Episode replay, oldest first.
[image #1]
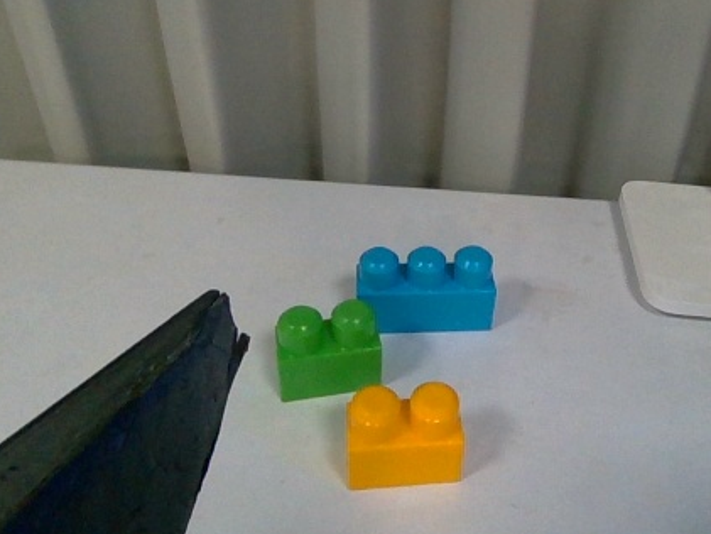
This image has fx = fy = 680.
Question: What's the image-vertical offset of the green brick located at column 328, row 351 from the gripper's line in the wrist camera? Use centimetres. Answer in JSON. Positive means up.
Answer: {"up_cm": -22.7}

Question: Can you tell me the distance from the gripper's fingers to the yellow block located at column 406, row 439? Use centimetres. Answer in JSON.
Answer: {"answer_cm": 29.1}

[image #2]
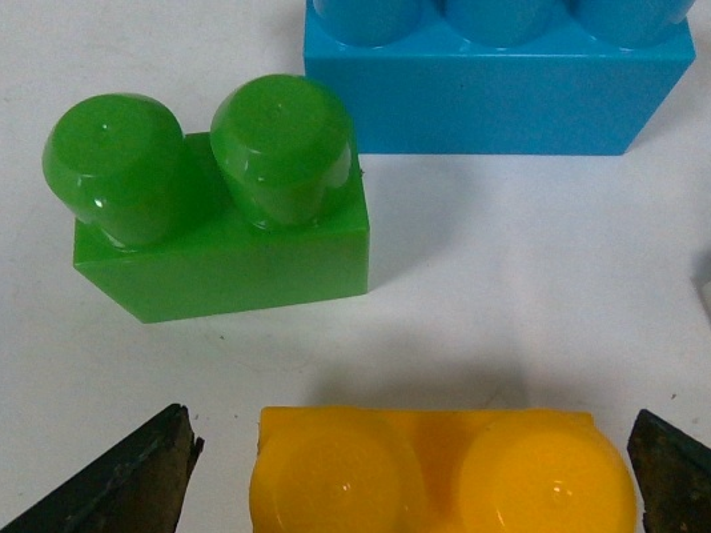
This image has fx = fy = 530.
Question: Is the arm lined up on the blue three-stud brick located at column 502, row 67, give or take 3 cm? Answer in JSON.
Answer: {"answer": false}

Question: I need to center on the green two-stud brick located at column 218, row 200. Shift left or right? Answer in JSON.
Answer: {"answer": "left"}

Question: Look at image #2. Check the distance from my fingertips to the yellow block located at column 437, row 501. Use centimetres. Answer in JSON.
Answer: {"answer_cm": 1.6}

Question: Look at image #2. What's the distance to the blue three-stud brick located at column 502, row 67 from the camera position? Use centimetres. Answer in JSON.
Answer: {"answer_cm": 13.1}

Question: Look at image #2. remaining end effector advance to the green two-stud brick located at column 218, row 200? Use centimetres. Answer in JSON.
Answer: {"answer_cm": 3.0}

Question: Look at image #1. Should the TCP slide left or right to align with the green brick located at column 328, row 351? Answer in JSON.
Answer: {"answer": "left"}

